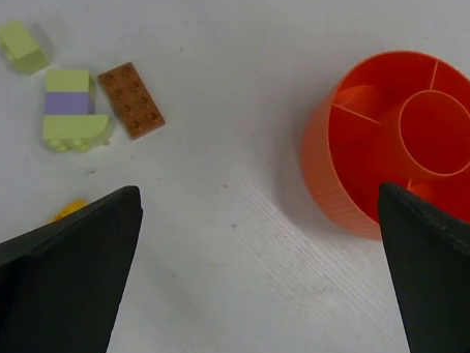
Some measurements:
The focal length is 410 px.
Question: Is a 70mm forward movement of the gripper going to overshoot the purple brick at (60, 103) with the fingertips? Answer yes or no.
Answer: No.

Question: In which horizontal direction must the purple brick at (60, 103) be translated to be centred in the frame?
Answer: Right.

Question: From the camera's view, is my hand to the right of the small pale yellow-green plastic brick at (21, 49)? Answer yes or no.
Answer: Yes.

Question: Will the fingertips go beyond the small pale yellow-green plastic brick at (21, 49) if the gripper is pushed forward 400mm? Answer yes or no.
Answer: Yes.

